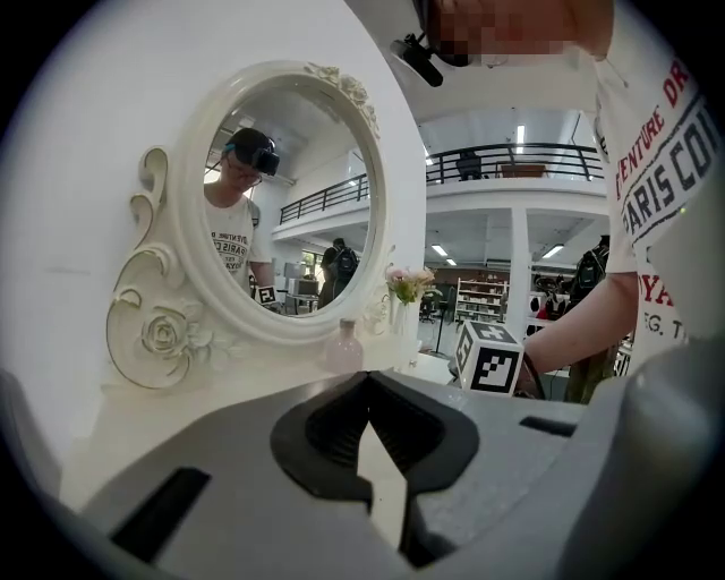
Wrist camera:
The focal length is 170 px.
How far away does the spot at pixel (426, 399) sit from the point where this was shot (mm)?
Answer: Approximately 69 millimeters.
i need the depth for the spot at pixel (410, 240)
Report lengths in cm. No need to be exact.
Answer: Approximately 76 centimeters.
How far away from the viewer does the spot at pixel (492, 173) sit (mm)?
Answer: Approximately 2459 millimeters.
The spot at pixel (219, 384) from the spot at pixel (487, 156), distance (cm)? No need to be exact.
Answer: Approximately 430 centimeters.
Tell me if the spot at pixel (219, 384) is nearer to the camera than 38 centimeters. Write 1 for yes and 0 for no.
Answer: 1
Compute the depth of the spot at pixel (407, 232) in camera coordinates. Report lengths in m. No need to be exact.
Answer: Approximately 0.72 meters.
